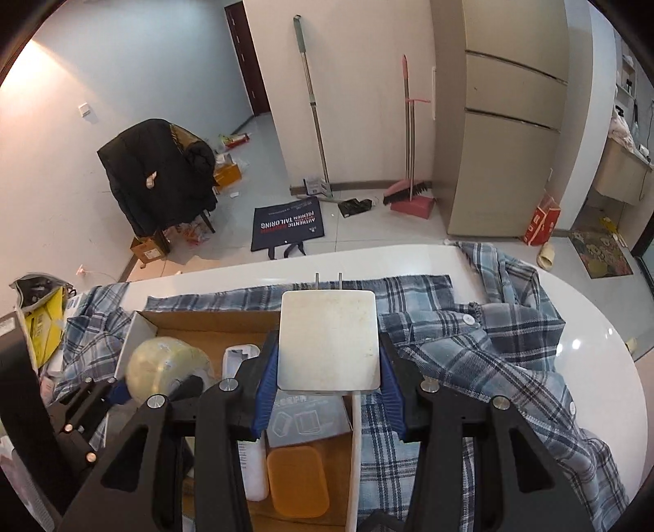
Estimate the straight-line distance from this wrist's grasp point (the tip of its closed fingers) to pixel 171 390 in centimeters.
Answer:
11.3

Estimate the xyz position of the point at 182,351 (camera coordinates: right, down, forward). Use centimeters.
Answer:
(-10.5, 5.7, 15.6)

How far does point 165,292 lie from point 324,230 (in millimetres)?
1170

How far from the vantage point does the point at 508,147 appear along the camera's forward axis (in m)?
0.763

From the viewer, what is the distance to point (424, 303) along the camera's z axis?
227 mm

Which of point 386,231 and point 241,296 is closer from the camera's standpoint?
point 241,296

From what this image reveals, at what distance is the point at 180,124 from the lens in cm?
193.1

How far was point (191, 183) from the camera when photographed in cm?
114.1

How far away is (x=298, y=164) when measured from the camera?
1511 mm

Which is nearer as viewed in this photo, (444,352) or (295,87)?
(444,352)

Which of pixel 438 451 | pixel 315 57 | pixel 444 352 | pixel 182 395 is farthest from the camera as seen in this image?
pixel 315 57

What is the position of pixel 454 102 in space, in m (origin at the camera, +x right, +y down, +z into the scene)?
(0.555, -0.734, 0.794)

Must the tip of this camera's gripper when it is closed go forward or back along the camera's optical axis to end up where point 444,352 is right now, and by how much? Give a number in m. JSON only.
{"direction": "forward", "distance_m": 0.052}

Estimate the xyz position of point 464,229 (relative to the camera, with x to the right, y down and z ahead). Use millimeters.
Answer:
(737, -230, 1175)

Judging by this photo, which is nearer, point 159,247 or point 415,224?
point 415,224

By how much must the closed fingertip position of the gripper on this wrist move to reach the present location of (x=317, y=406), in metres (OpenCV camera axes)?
(-0.007, 0.063, 0.039)

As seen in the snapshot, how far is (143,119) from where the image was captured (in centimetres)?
143.1

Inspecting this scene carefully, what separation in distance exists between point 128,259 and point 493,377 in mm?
2162

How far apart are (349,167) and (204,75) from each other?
248.5 cm

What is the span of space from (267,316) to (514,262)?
26.9cm

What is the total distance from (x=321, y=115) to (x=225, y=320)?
1361 mm

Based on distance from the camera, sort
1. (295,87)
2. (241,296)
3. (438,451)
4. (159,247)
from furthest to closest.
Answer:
(159,247) > (295,87) > (241,296) > (438,451)

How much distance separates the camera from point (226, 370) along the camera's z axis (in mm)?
201

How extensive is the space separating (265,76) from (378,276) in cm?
139.9

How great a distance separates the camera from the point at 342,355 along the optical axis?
0.105 meters

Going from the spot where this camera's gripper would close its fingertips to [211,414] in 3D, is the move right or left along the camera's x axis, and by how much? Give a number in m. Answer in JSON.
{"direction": "left", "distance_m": 0.036}

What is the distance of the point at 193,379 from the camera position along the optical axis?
0.499 feet
